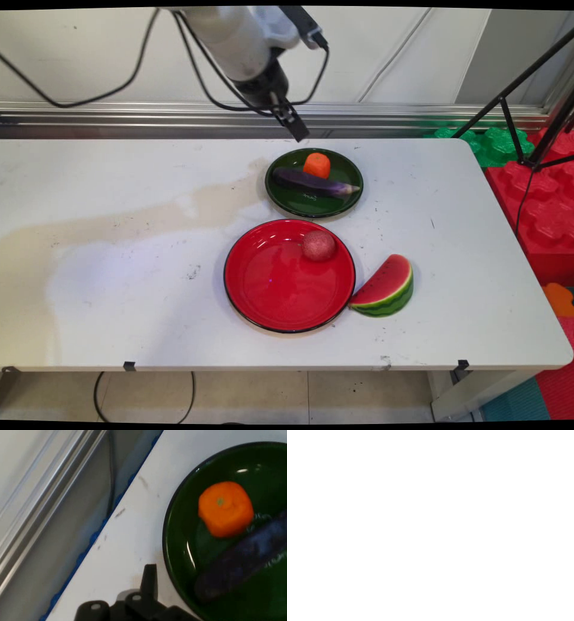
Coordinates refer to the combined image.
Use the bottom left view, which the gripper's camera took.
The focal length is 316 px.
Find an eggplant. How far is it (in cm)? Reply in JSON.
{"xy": [261, 544], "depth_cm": 34.3}
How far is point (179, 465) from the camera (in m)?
0.430
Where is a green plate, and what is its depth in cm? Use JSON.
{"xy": [282, 470], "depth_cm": 38.4}
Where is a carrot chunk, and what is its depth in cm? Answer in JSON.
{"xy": [226, 508], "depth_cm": 35.0}
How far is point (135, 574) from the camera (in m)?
0.408
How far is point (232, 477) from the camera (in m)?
0.402
